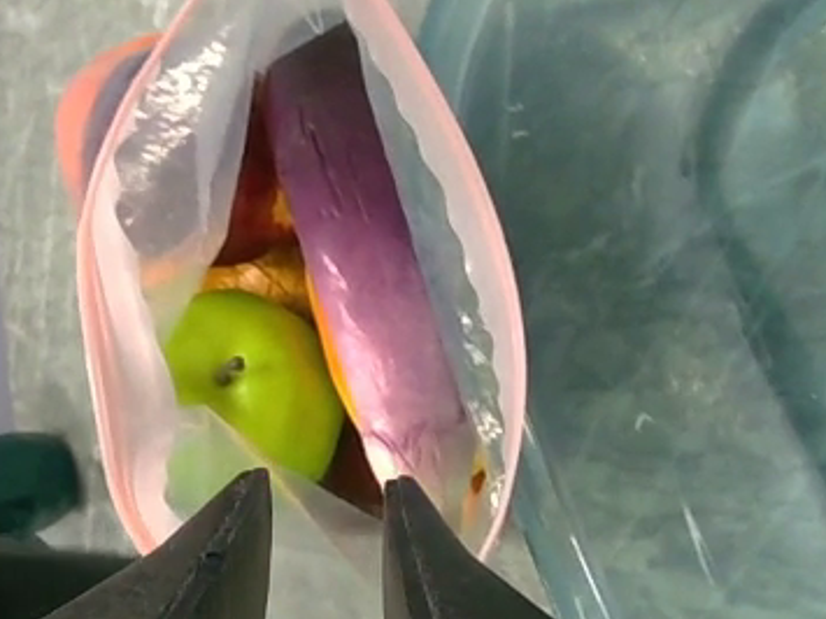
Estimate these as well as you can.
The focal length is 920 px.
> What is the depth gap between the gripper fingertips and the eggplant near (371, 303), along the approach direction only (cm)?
8.9
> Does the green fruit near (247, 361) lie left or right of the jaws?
left
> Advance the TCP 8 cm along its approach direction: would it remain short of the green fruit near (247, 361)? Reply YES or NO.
YES
